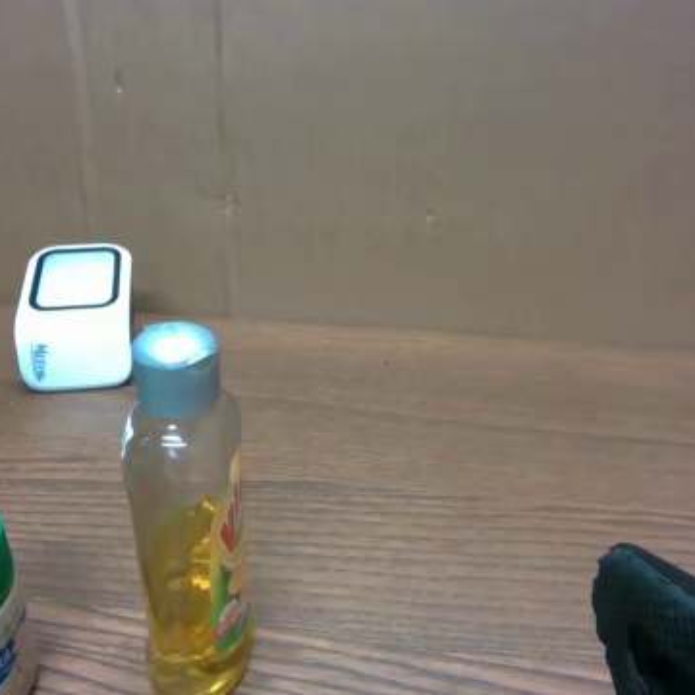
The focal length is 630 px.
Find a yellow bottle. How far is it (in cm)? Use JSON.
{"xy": [180, 435], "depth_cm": 22.5}
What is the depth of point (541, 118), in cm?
53.2
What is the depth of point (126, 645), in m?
0.30
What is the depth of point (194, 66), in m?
0.56
